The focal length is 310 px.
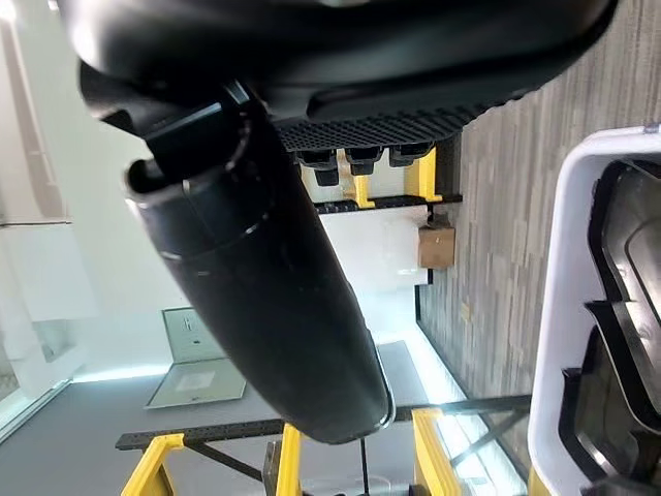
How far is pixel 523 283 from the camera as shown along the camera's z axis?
127.7 centimetres

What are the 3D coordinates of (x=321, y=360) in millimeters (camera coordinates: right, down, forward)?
(-1, 27, 80)

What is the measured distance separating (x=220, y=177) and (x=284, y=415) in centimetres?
7.1

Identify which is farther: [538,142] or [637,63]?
[538,142]

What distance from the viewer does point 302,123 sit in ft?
0.231

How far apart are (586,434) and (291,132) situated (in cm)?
65.5

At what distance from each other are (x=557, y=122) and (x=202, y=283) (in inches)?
52.21

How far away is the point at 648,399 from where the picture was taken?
1.097 feet

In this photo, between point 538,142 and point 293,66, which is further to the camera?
point 538,142

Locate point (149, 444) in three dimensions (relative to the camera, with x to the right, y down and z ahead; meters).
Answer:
(-0.527, 0.567, 0.923)

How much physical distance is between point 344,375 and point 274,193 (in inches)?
2.09

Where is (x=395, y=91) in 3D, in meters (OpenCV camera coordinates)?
(0.012, -0.029, 0.057)

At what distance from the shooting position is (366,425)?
97 mm

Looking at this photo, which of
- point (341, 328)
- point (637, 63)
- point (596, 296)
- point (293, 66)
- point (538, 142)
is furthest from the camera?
point (538, 142)

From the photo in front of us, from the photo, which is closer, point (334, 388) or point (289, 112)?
point (289, 112)

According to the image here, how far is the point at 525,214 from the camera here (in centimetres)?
122.7

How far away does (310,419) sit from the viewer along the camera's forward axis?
3.58 inches

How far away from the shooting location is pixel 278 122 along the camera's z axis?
0.225 feet

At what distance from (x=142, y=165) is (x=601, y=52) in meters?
1.241

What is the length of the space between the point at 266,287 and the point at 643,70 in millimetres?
1128

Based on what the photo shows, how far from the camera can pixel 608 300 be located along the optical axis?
382mm

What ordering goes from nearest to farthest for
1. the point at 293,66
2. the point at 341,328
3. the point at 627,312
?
1. the point at 293,66
2. the point at 341,328
3. the point at 627,312

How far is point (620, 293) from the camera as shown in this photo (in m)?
0.365
